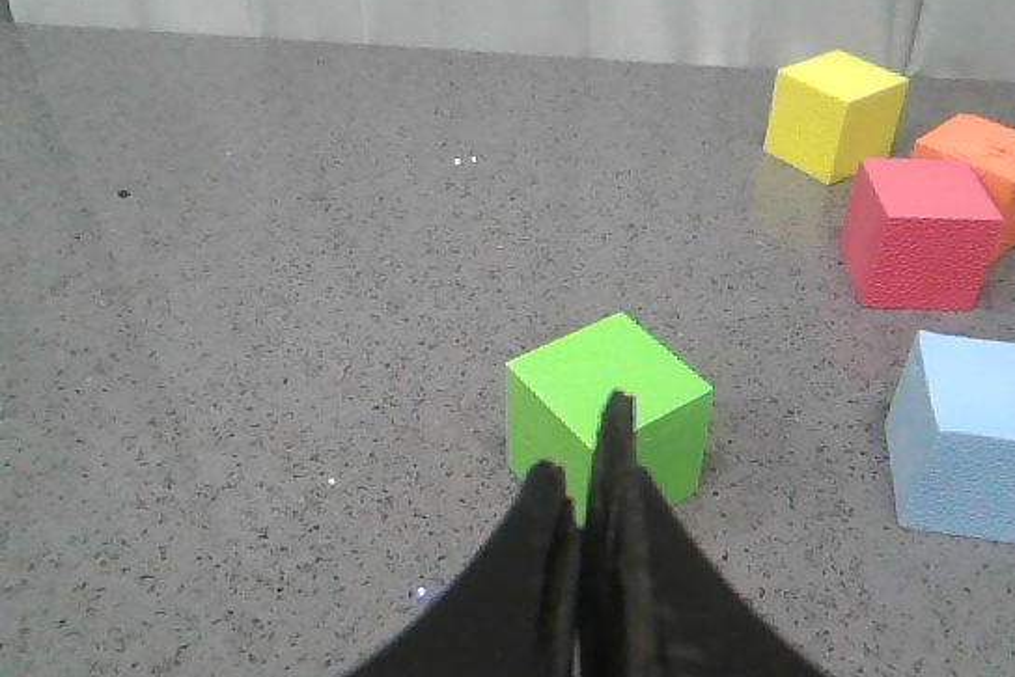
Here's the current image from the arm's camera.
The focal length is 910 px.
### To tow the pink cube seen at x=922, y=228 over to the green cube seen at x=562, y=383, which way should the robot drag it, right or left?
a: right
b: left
b

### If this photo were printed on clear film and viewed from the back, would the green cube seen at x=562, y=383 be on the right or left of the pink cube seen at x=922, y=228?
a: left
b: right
b

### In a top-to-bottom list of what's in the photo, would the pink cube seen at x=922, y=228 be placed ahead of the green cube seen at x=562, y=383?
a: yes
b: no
a

